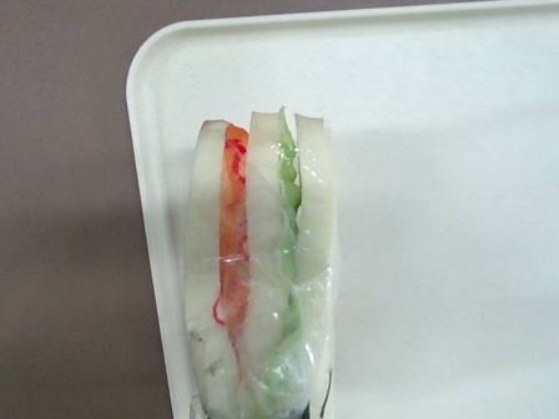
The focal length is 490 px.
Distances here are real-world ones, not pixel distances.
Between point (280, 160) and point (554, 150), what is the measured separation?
173mm

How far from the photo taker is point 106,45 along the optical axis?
10.06 inches

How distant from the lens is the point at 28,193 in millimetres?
273

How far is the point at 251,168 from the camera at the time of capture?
5.55 inches

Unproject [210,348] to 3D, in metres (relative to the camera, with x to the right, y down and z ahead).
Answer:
(-0.017, 0.035, 0.120)

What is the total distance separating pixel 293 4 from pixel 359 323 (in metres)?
0.170

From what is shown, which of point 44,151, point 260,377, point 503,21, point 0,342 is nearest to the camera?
point 260,377

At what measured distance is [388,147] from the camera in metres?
0.250

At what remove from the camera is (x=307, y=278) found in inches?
5.02

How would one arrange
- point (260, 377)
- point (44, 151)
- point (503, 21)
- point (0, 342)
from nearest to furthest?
point (260, 377) → point (503, 21) → point (44, 151) → point (0, 342)

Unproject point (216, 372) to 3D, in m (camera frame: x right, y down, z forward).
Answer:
(-0.016, 0.041, 0.118)

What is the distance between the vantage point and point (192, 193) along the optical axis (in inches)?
5.52

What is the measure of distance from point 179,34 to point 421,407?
0.799 ft

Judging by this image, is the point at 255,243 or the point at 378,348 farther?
the point at 378,348

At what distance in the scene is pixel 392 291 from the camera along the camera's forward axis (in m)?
0.262

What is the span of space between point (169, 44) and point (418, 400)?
9.37 inches

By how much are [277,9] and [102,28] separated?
8.8cm

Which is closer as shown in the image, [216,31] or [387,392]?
[216,31]

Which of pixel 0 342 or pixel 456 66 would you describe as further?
pixel 0 342

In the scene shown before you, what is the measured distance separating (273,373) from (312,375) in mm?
11

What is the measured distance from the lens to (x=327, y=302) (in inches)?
5.04

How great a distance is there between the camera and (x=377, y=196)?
254 mm

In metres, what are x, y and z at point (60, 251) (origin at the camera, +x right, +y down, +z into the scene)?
(-0.124, 0.024, 0.278)
